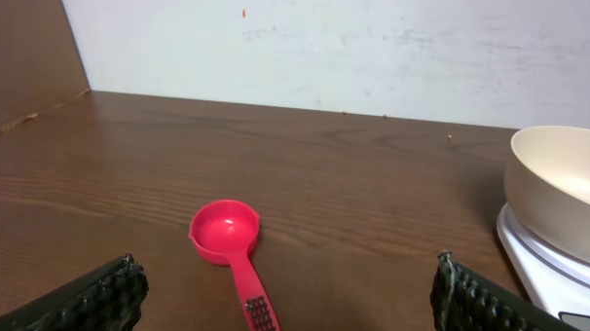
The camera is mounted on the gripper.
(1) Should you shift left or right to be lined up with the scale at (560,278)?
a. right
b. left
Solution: a
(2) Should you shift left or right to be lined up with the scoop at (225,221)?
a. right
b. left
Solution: b
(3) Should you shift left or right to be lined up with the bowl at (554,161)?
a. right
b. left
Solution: a
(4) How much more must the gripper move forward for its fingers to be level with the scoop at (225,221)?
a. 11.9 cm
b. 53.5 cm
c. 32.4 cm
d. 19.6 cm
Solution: d
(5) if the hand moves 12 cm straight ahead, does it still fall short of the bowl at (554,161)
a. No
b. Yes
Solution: b
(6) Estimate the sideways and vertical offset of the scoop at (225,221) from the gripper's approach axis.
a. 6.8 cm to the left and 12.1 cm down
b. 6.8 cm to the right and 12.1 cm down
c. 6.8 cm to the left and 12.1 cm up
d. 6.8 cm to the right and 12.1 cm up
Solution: a
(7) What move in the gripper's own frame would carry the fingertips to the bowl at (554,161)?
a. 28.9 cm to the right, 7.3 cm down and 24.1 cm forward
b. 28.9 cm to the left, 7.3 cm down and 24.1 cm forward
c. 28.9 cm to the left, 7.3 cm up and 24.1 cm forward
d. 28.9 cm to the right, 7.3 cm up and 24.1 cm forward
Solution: a
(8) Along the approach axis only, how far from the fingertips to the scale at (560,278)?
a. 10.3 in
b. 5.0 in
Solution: b
